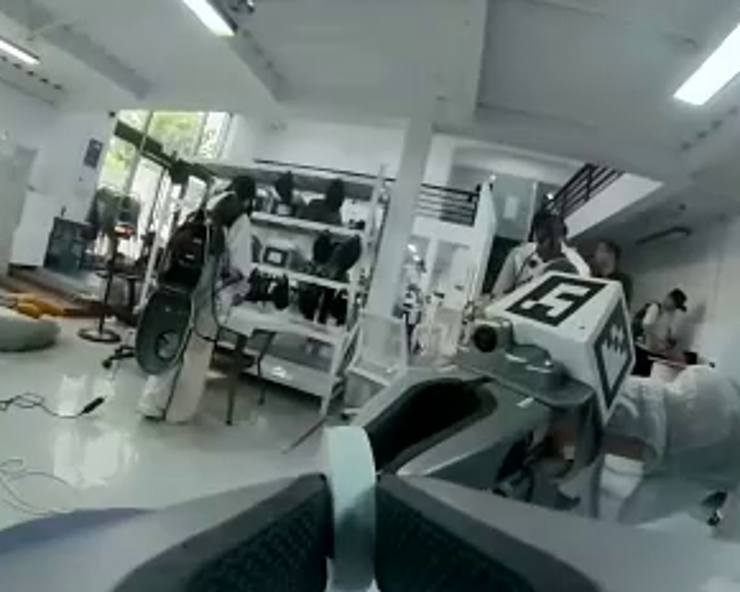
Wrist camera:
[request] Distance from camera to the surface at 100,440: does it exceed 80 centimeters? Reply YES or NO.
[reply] YES
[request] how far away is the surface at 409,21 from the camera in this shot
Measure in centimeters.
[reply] 237.2
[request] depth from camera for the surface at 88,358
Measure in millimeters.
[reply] 2500
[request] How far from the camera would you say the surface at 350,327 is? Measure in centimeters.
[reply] 313.7
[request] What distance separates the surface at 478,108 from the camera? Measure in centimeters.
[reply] 338.3
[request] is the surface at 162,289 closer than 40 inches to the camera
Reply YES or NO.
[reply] NO
